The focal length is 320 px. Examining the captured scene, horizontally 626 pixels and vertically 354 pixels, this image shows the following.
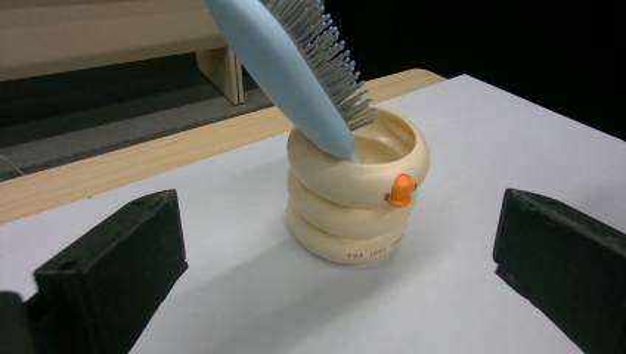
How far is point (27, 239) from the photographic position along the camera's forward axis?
259 millimetres

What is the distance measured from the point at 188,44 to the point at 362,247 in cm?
154.6

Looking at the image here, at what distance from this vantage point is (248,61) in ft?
0.482

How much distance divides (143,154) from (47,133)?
1497 millimetres

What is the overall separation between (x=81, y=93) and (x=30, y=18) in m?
0.737

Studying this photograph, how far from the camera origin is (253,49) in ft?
0.447

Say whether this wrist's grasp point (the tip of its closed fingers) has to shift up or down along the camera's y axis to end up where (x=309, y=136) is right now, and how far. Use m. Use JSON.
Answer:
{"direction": "up", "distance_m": 0.031}

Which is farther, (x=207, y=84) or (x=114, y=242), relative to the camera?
(x=207, y=84)

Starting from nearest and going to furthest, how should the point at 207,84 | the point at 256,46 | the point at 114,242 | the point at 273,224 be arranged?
the point at 114,242 → the point at 256,46 → the point at 273,224 → the point at 207,84

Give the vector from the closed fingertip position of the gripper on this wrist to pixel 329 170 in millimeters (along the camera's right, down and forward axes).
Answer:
(1, -12, 90)

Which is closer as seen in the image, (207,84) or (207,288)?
(207,288)

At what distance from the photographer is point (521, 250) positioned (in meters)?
0.079

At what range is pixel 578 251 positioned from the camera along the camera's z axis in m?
0.067

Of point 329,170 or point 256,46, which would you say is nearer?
point 256,46

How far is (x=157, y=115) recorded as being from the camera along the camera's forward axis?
165.1 cm

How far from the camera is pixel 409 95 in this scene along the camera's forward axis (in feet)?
1.681

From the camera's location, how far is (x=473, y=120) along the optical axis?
0.464 metres

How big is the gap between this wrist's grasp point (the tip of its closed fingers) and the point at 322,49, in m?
0.077

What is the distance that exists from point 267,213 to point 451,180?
0.676ft

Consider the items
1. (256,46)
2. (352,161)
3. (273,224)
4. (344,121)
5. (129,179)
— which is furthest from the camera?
(129,179)

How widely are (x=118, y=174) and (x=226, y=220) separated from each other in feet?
0.525

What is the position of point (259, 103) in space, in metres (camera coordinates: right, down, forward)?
(-0.303, -0.414, 1.801)

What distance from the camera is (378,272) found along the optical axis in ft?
0.851

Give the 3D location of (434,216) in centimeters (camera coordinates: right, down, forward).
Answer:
(11.9, 3.8, 31.2)

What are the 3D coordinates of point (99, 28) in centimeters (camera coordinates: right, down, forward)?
(-83.6, -58.4, 124.4)

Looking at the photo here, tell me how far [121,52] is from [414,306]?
153.8 cm

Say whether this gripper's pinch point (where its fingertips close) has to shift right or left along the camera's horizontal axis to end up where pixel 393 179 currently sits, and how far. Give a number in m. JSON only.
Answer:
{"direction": "right", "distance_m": 0.041}
